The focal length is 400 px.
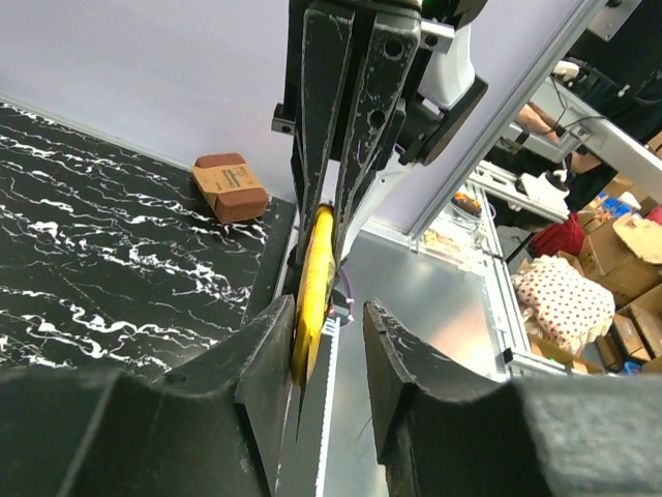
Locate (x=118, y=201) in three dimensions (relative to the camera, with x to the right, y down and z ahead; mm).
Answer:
(-396, -94, 741)

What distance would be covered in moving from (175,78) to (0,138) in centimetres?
33.3

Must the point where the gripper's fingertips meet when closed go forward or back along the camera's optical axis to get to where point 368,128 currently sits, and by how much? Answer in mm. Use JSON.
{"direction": "forward", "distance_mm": 52}

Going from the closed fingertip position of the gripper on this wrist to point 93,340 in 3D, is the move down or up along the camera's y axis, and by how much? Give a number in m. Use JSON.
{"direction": "down", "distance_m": 0.105}

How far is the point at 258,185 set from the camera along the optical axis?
83.2 cm

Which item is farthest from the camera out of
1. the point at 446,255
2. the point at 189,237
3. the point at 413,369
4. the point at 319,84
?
the point at 446,255

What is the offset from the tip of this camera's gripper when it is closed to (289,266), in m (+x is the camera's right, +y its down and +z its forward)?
(-0.079, 0.008, 0.608)

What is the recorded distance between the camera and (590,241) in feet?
8.718

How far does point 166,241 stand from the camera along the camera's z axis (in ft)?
2.371

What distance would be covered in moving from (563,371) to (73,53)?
1215 millimetres

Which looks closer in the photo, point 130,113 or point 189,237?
point 189,237

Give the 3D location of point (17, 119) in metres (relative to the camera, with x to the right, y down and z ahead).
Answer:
(-0.614, -0.258, 0.776)

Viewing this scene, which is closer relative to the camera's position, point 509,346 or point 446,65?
point 446,65

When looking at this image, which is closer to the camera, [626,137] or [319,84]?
[319,84]

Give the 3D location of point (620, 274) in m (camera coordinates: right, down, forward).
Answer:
(1.759, 0.138, 2.440)

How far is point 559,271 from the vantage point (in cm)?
187.7

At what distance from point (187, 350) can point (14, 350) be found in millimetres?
215

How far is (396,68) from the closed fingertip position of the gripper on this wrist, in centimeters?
11.5

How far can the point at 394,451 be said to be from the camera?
3.28 inches

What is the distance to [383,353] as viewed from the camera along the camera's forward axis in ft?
0.326

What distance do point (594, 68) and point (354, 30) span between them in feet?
2.691

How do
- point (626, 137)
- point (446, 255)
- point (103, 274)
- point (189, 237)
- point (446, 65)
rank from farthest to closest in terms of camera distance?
1. point (446, 255)
2. point (626, 137)
3. point (189, 237)
4. point (103, 274)
5. point (446, 65)

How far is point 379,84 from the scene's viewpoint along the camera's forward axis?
19.1cm

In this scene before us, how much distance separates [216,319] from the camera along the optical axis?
663mm

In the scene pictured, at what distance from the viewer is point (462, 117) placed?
0.520 meters

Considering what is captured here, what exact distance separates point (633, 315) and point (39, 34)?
3070mm
